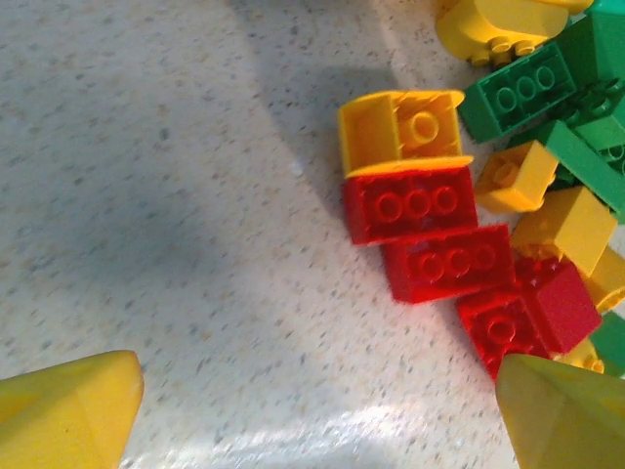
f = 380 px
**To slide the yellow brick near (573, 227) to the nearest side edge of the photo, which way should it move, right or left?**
right

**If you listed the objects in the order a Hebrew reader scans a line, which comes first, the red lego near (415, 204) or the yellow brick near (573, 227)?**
the yellow brick

